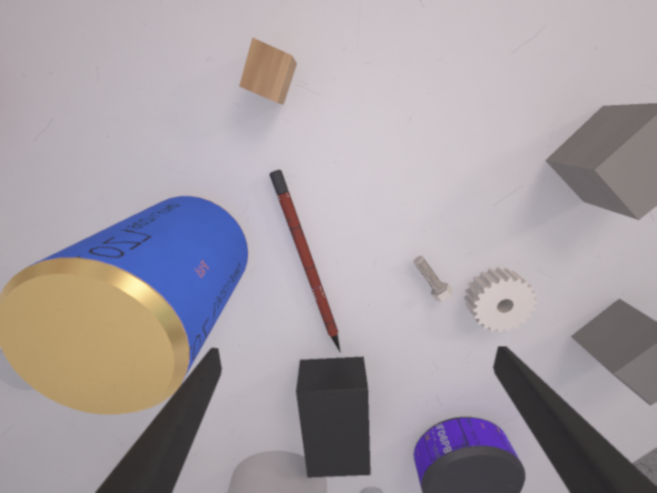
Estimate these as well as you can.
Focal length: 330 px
Am I right that the bolt at 433,280 is closer to the camera than the block at 267,71, or not? Answer: No.
Say which is nearer to the lens: the cube at 613,160 or the can at 124,307. Answer: The can.
What is the Euclidean distance between the cube at 613,160 and the pen at 305,254? Answer: Approx. 17.6 centimeters.
